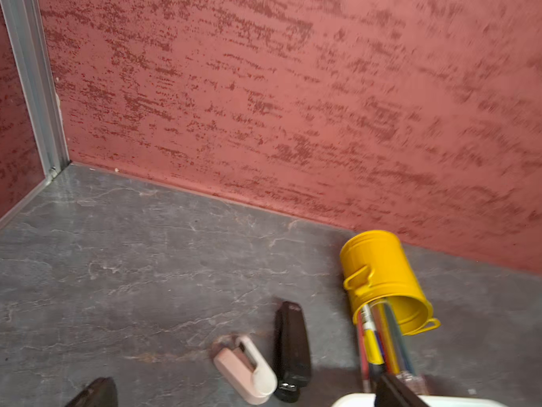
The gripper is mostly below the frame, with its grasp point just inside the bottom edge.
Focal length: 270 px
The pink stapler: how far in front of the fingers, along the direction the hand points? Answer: 5.3 inches.
